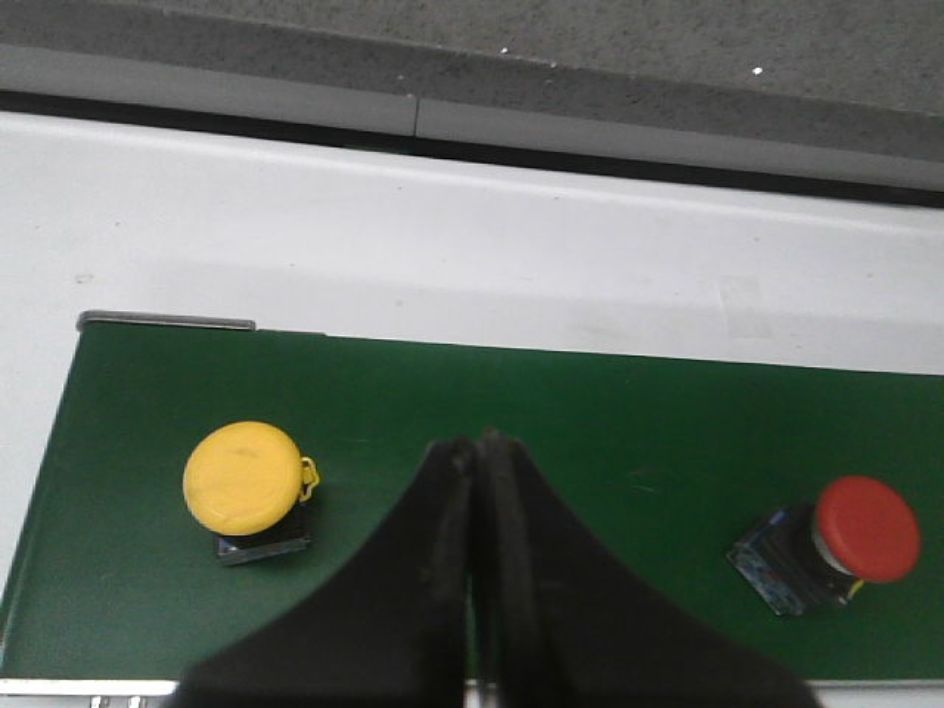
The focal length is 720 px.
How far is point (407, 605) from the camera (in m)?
0.070
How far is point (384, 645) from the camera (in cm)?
6.3
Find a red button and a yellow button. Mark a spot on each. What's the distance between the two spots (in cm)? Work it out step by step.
Red button: pixel (866, 524), depth ≈ 26.3 cm
Yellow button: pixel (247, 472), depth ≈ 26.7 cm
Gap in the image plane ≈ 22.6 cm
Depth gap = 26.7 - 26.3 = 0.4 cm
Straight-line distance = √(gap in the image plane² + depth gap²) = √(22.6² + 0.4²) = 22.6 cm
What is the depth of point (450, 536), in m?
0.086
